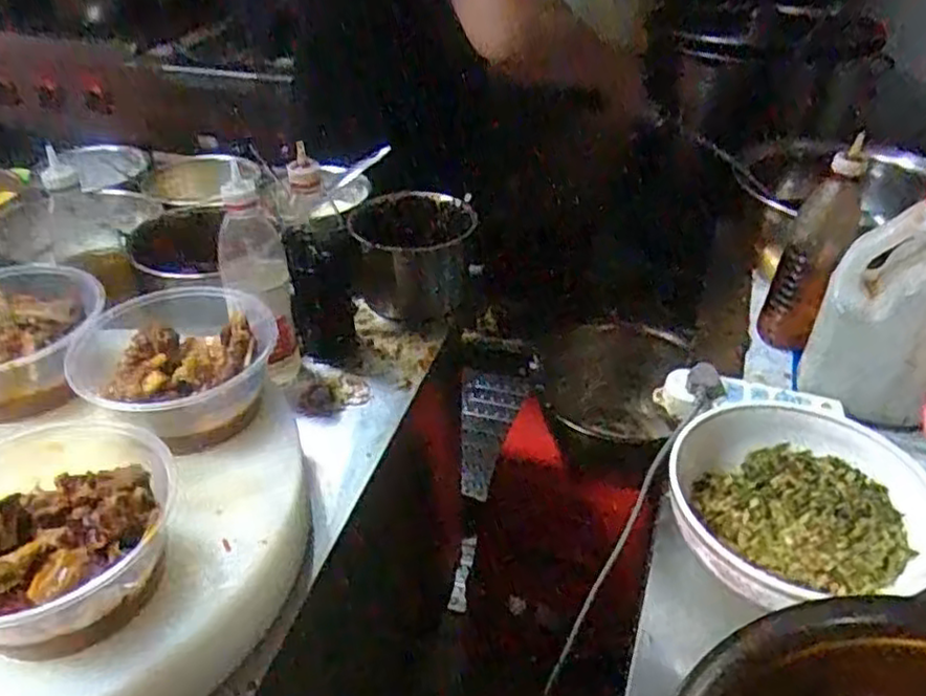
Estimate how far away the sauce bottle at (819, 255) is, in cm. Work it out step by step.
Opposite edges: (864, 131), (764, 342)
Physical span ≈ 26.0 cm
Span in the image = √((864 − 764)² + (342 − 131)²) = 233 px
Focal length ≈ 740 px
Distance from the camera = focal length × physical span ÷ span in the image = 740 × 26.0 ÷ 233 = 82.6 cm
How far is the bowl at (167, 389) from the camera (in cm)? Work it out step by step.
Opposite edges: (64, 369), (269, 369)
Physical span ≈ 18.5 cm
Span in the image = 269 − 64 = 205 px
Distance from the camera = focal length × physical span ÷ span in the image = 740 × 18.5 ÷ 205 = 66.8 cm
